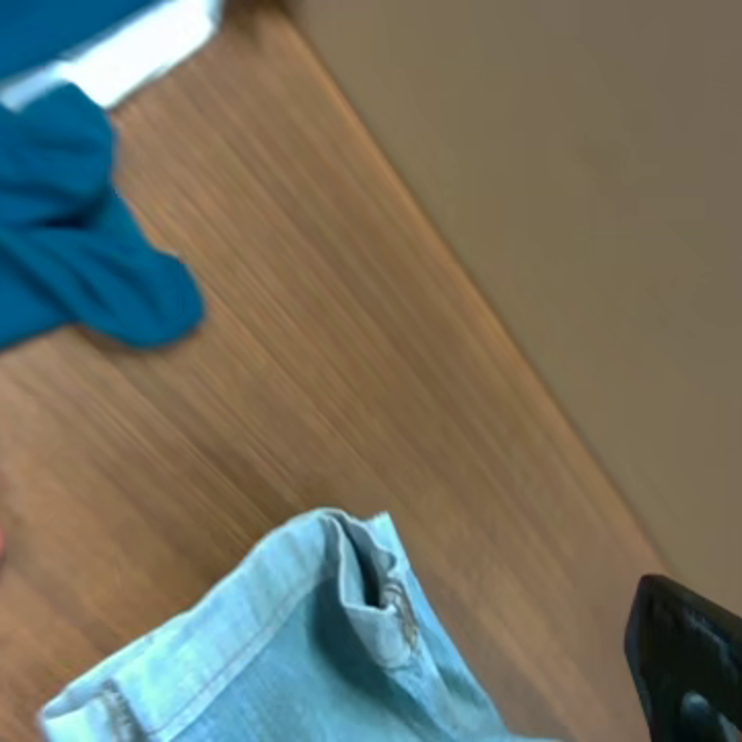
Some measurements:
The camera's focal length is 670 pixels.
planar TCP move to the denim near <312, 656>	Right by 0.0 in, then down by 7.4 in
the denim near <312, 656> depth along approach from fingertips	6.1 in
